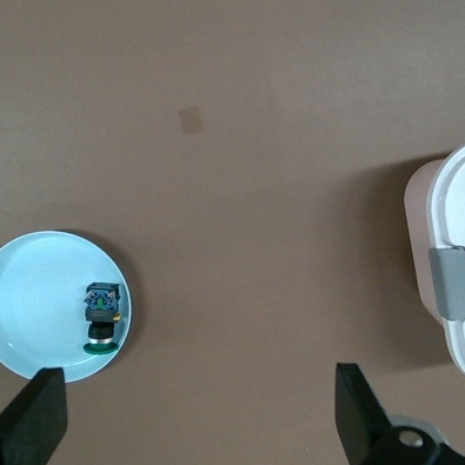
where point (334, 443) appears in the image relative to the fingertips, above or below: below
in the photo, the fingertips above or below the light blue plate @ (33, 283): below
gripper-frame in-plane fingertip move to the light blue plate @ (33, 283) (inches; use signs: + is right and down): [-9, 3]
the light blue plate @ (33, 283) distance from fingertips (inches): 18
